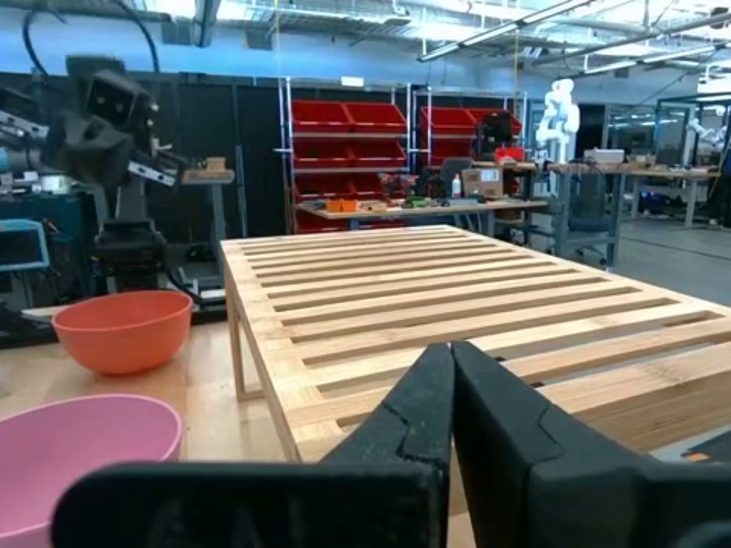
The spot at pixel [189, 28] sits 4.73 m from the camera.
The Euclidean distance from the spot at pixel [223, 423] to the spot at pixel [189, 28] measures 5.12 m.
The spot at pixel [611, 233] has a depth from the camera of 3.13 m.
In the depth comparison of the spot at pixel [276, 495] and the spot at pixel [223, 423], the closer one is the spot at pixel [276, 495].
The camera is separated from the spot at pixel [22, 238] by 2.40 m.
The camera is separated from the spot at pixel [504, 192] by 3.13 m.
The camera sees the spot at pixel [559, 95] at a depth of 2.72 m.
